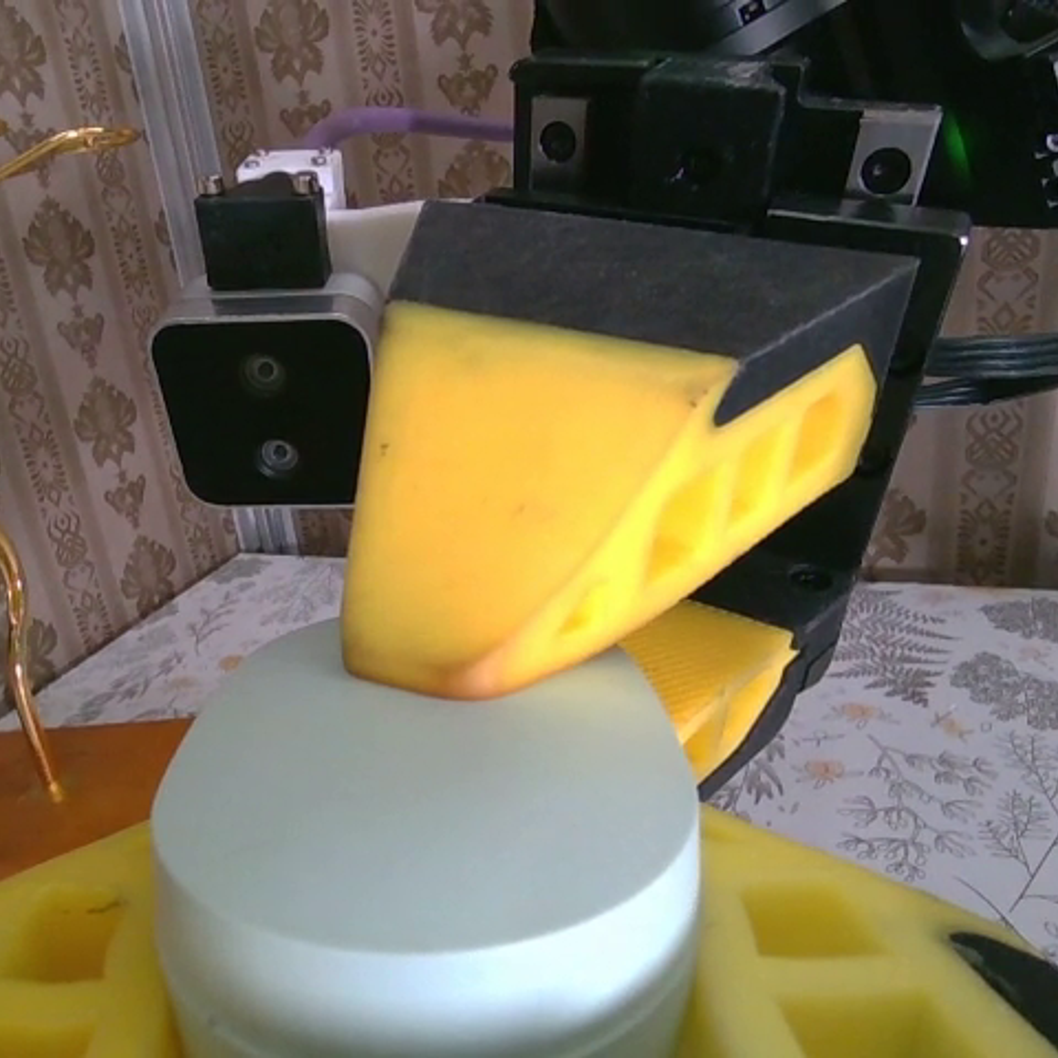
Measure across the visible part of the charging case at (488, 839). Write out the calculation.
Real span ~ 3.6 cm
Endpoints: (153, 839), (697, 839)
Span in pixels = 697 - 153 = 544 px
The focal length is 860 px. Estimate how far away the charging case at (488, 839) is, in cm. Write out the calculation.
Depth = focal length * real span / span in pixels = 860 * 3.6 / 544 = 5.7 cm
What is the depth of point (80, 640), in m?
0.670
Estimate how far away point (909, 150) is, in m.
0.111
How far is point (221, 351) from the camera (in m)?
0.160
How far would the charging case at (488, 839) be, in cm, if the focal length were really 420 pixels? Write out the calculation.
Depth = focal length * real span / span in pixels = 420 * 3.6 / 544 = 2.8 cm
